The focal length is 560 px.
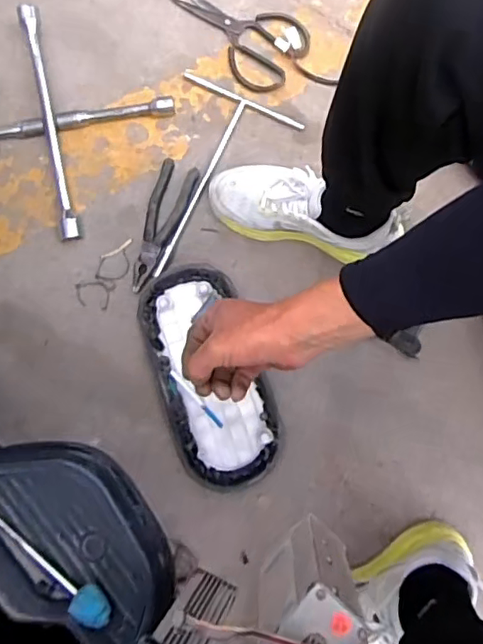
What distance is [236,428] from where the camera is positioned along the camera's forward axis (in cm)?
75.3

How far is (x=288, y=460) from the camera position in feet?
2.478

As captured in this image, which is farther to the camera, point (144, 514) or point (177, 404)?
point (177, 404)

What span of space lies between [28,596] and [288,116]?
644mm

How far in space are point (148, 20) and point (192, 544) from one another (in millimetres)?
732

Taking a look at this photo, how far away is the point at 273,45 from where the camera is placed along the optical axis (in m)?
0.795

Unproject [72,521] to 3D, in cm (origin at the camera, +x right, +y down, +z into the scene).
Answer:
(-12.5, 14.5, 46.9)

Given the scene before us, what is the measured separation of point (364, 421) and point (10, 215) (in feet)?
1.845

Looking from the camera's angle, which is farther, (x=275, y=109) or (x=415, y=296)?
(x=275, y=109)

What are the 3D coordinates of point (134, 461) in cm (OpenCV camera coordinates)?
(-13.3, 17.2, 77.8)

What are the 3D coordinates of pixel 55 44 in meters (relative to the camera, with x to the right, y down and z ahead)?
(-0.271, -0.407, 0.795)

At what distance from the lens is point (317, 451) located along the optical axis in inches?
30.05

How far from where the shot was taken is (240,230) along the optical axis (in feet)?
2.599

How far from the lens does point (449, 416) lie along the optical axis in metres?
0.772

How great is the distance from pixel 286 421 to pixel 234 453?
7.7cm

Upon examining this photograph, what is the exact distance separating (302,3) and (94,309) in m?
0.550

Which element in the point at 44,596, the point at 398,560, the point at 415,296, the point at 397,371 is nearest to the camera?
the point at 415,296

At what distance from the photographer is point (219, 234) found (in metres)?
0.800

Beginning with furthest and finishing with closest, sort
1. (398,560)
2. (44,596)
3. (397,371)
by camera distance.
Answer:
(397,371) → (398,560) → (44,596)

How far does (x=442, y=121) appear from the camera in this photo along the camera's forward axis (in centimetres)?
36.4

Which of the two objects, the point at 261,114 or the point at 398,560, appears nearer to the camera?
the point at 398,560

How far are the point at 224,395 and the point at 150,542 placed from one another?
0.415 ft

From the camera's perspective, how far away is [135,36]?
2.646 feet
